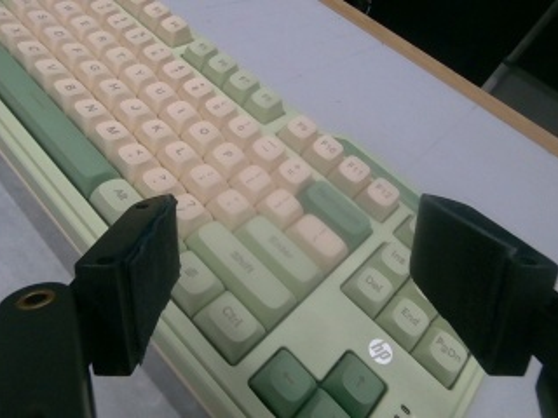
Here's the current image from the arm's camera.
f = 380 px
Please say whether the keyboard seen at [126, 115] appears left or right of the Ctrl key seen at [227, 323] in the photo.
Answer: left
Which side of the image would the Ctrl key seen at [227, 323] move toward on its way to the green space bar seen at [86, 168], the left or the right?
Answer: left
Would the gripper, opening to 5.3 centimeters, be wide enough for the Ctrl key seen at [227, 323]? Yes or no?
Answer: yes
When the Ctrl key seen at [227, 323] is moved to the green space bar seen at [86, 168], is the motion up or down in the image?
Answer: up
